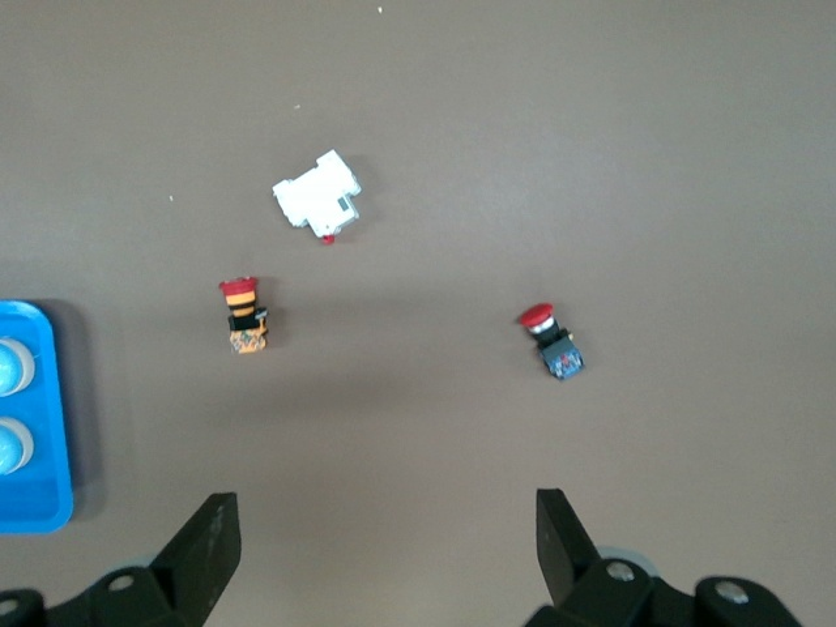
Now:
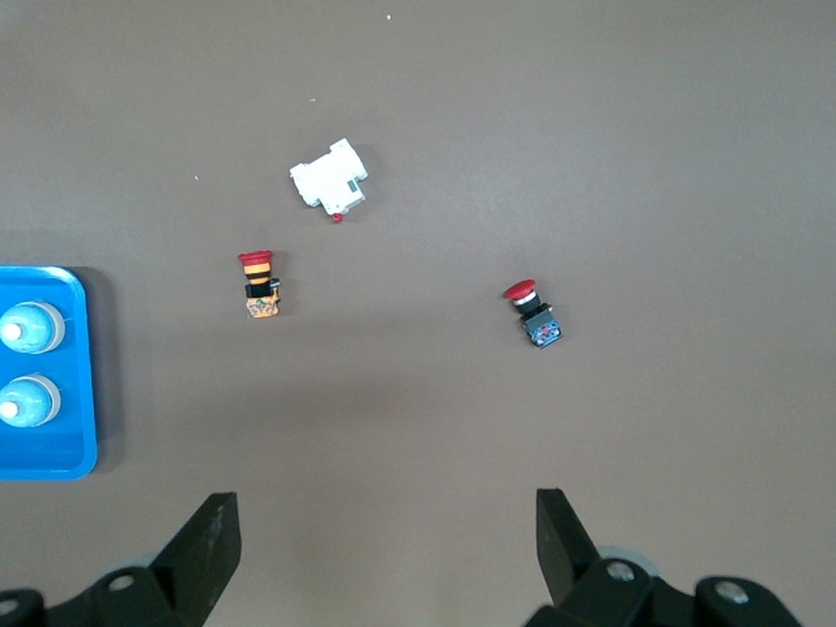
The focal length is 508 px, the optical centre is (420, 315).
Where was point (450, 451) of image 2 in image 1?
[460, 493]
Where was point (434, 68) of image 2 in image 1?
[433, 66]
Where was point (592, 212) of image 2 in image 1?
[616, 224]
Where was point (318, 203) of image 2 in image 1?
[305, 223]
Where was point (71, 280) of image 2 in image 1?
[36, 314]
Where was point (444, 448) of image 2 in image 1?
[454, 490]
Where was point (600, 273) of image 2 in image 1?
[626, 293]
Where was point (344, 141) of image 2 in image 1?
[332, 153]
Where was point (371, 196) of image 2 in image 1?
[366, 213]
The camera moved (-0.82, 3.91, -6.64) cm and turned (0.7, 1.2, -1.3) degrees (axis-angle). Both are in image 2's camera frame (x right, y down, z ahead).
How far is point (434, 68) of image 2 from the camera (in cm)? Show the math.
Same point in image 1: (433, 66)
Lens distortion: small
Without the rotation = (433, 66) rotated by (-0.7, -1.2, 1.3) degrees = (428, 74)
Parallax in x = 428 − 434 = -6 px, too small to triangulate
Estimated depth ≈ 58.5 cm
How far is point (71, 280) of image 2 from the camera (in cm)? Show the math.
Same point in image 1: (36, 314)
Lens distortion: small
Without the rotation = (36, 314) rotated by (-0.7, -1.2, 1.3) degrees = (19, 311)
Parallax in x = 19 − 71 = -52 px
Pixels from centre = 19 − 420 = -401 px
Depth = (focal length × move right − pixels from centre × move ahead) ÷ parallax = (508 × (-0.82) − (-401) × (-6.64)) ÷ (-52) = (-416.56 − 2662.64) ÷ (-52) = -3079.2 ÷ (-52) = 59.2 cm
